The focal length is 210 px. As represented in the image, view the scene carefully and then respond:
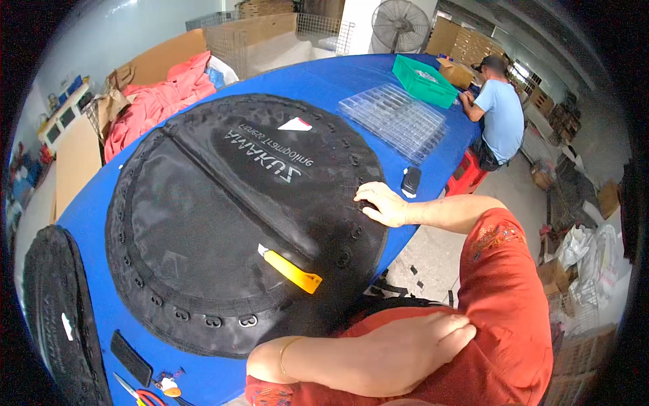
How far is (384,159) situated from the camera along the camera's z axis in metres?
0.61

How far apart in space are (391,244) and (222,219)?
0.41 meters

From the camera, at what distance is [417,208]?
17.83 inches

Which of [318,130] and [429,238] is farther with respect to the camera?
[429,238]

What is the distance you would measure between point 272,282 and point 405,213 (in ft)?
1.16

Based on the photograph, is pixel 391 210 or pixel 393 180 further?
pixel 393 180

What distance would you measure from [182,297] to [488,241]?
1.932 ft

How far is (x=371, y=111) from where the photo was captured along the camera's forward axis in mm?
697

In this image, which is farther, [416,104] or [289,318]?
[416,104]

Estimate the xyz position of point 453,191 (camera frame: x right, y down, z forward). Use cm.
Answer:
(110.6, -17.0, 148.0)

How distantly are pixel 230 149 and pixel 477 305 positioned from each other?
26.63 inches

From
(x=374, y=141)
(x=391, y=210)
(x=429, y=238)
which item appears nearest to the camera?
(x=391, y=210)

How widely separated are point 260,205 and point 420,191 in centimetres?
45.8

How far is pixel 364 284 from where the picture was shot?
1.482 feet

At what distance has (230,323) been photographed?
0.35m

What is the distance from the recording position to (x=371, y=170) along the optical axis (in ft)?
1.94

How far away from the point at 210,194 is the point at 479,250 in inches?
23.10

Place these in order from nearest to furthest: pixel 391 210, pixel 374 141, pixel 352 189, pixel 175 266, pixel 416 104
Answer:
pixel 175 266, pixel 391 210, pixel 352 189, pixel 374 141, pixel 416 104

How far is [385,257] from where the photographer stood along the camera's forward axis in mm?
479

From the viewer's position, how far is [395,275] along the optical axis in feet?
3.88

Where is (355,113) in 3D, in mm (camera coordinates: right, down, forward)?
(123, -359, 688)

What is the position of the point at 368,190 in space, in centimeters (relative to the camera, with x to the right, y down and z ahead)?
(12.1, -5.4, 52.3)

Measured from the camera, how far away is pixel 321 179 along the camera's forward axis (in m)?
0.56
